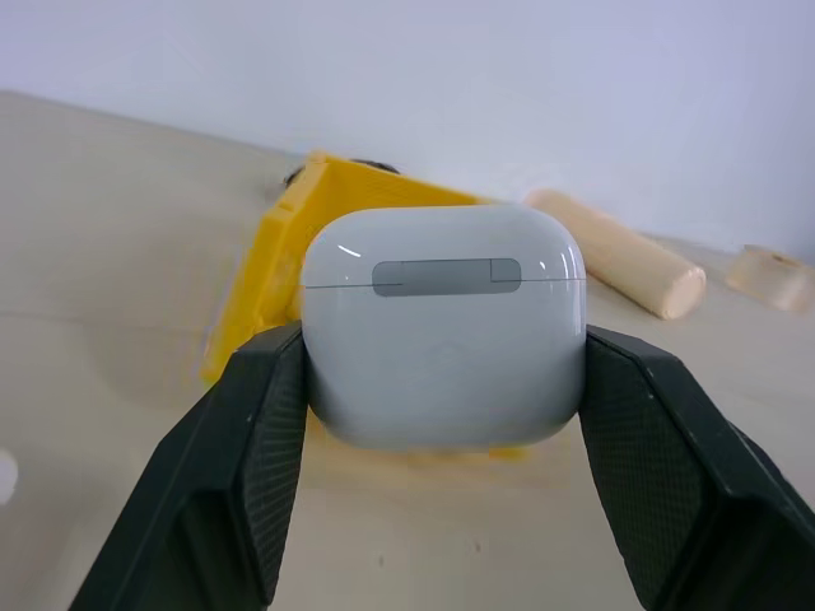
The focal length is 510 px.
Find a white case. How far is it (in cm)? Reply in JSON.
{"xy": [446, 326], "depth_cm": 8.7}
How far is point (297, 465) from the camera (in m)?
0.083
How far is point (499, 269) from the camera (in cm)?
8.7
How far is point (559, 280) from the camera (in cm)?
8.7
